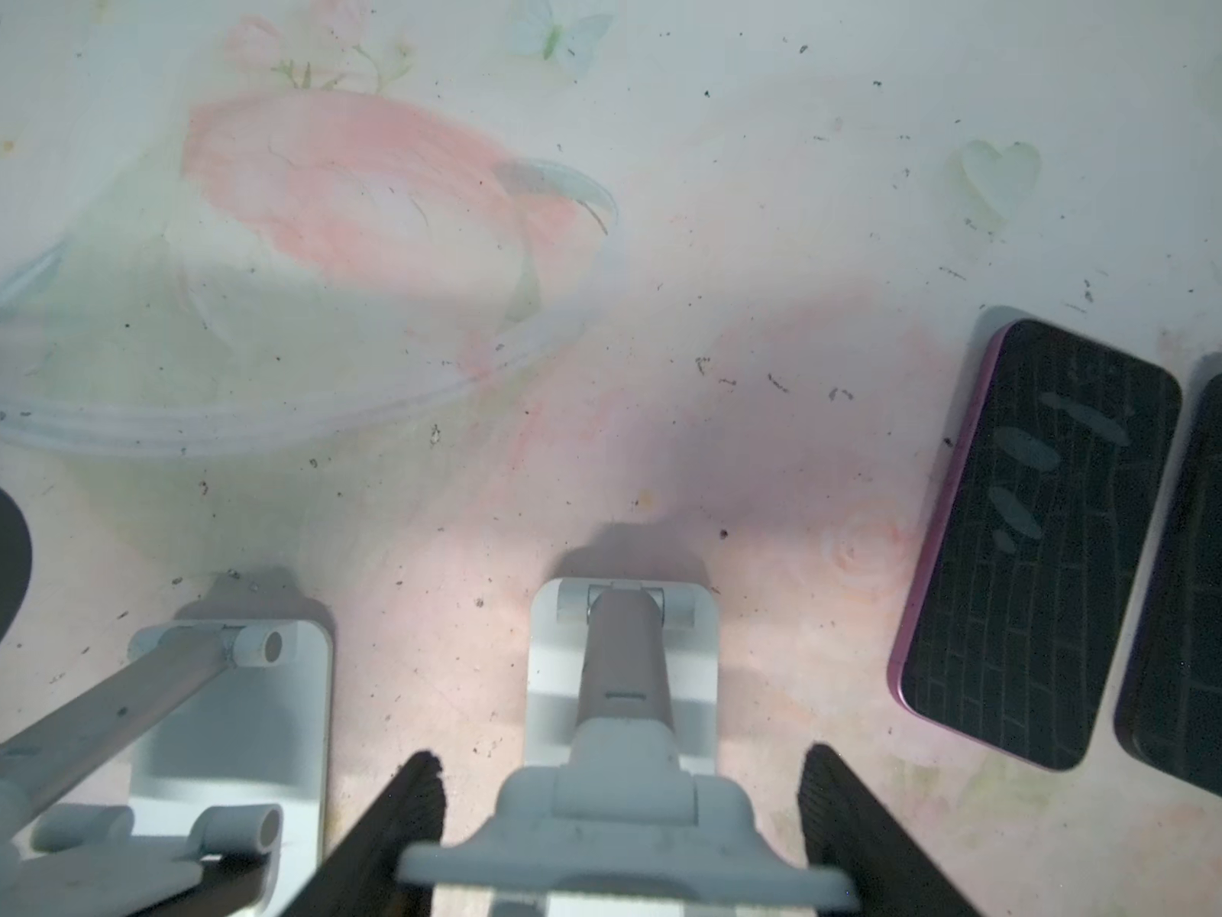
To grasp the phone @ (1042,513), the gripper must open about seven centimetres.
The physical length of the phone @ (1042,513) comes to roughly fifteen centimetres.
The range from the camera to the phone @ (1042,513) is nineteen centimetres.
